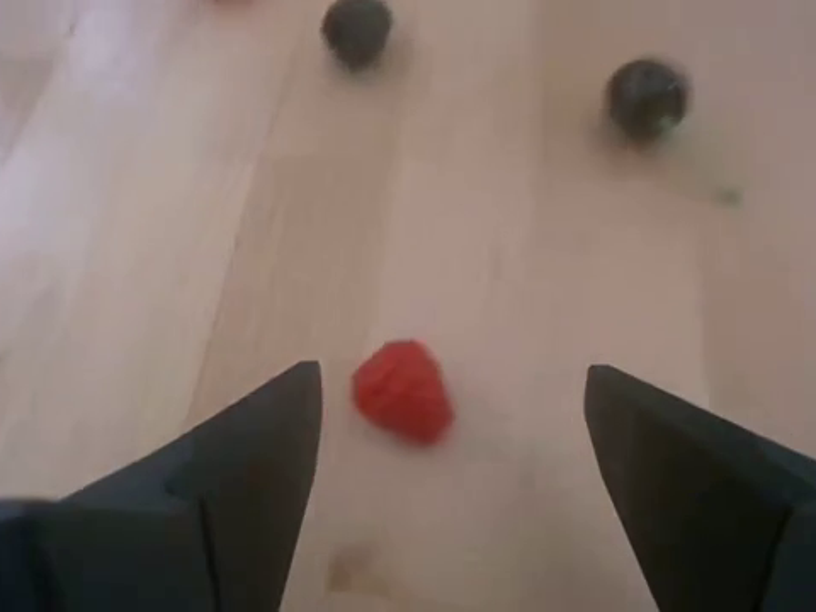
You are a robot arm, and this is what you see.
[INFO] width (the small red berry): 2.9 centimeters
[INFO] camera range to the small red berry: 13.8 centimeters
